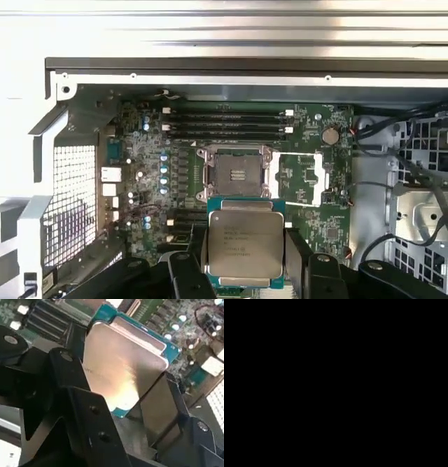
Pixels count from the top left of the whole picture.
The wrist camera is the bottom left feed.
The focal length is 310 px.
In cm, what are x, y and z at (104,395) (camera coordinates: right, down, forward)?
(-0.4, 0.6, 15.5)

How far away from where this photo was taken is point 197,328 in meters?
0.348

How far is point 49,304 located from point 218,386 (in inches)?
8.19

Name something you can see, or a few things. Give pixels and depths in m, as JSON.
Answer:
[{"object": "cpu", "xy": [122, 368], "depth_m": 0.146}]

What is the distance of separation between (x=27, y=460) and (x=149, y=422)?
6.4 centimetres

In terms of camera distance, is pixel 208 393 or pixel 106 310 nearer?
pixel 106 310

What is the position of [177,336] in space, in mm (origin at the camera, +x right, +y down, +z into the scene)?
(76, -54, 353)

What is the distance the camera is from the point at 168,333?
344 millimetres

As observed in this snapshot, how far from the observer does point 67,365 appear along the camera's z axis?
0.105m

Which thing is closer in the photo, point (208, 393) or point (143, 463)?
point (143, 463)

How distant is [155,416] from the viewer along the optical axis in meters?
0.139

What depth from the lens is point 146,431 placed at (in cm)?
14.1

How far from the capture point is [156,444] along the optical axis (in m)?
0.130

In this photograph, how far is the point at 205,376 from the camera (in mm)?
368

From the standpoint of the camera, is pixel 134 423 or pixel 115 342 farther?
pixel 134 423

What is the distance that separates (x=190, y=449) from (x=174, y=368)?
28.2 cm

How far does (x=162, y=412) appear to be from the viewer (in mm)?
136
